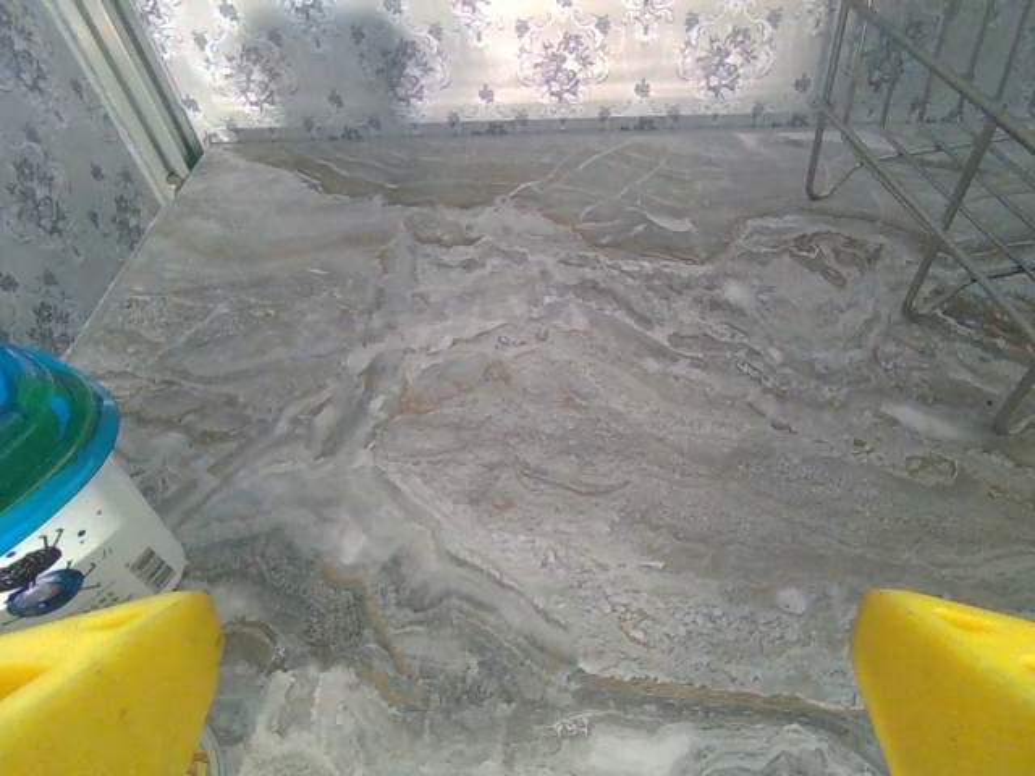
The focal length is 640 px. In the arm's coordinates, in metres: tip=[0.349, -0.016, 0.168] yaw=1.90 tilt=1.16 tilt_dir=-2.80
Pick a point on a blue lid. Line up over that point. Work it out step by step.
Blue lid: pixel (49, 485)
Spot straight below the gripper: below the picture
Offset right in the picture ≈ -0.141 m
Offset up in the picture ≈ 0.062 m
Picture right, in the arm's axes = (cos(yaw), sin(yaw)) = (cos(1.90), sin(1.90)) = (-0.323, 0.946)
Picture up, in the arm's axes = (-sin(yaw), cos(yaw)) = (-0.946, -0.323)
Move = offset right × picture right + offset up × picture up = -0.141 × (-0.323, 0.946) + 0.062 × (-0.946, -0.323) = (-0.013, -0.153) m
Goal = tip + move = (0.349, -0.016) + (-0.013, -0.153) = (0.336, -0.169) m
Length of the move = √((-0.013)² + (-0.153)²) = 0.154 m
Already lined up (within 0.02 m)? 0.154 ≥ 0.02, so no
